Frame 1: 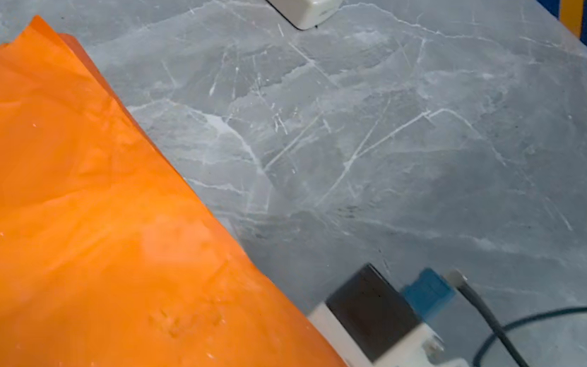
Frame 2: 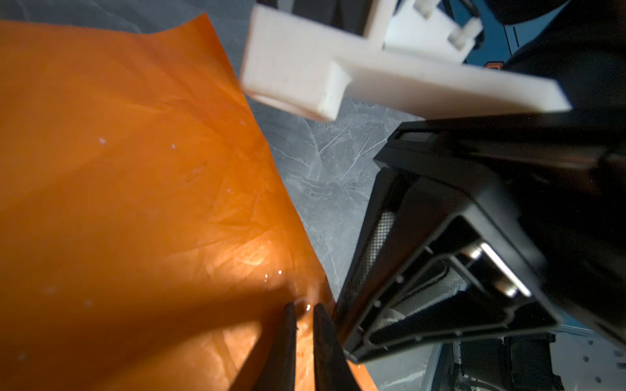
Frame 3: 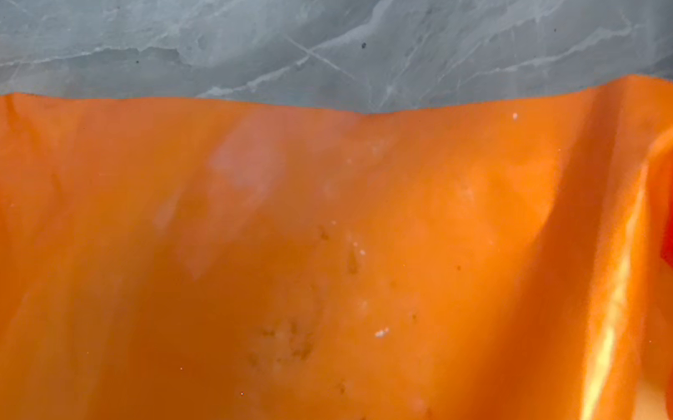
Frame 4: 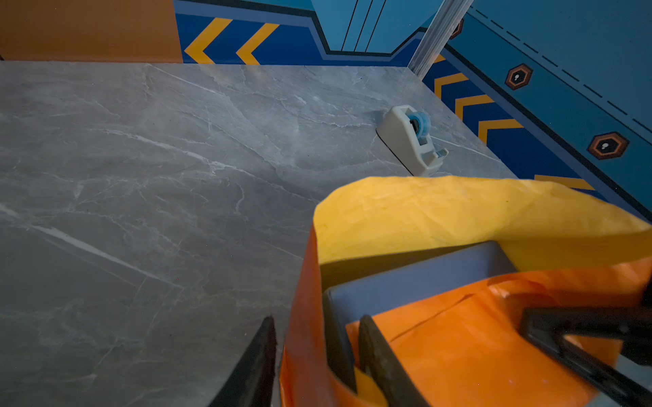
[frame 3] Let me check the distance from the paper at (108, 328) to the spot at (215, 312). approx 0.024 m
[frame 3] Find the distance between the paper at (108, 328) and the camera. Close to 0.123 m.
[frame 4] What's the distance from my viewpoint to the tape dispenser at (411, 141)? 0.361 m, roughly.
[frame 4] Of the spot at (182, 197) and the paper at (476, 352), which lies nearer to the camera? Pretty sure it's the paper at (476, 352).
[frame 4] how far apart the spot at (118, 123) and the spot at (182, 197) They're about 0.122 m apart.
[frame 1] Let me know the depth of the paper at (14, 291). 0.148 m, roughly.
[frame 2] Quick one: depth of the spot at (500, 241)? Close to 0.063 m.
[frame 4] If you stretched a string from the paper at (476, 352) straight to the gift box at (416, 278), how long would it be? Just about 0.039 m.
